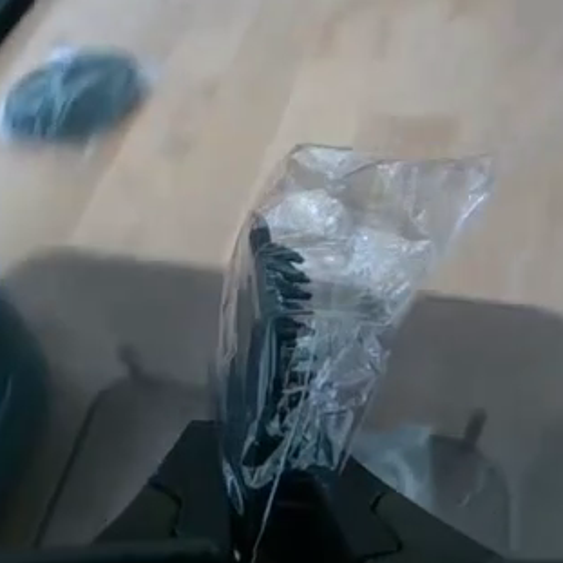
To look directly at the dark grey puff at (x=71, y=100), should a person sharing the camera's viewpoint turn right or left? left
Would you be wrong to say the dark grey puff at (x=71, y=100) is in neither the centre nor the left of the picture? yes
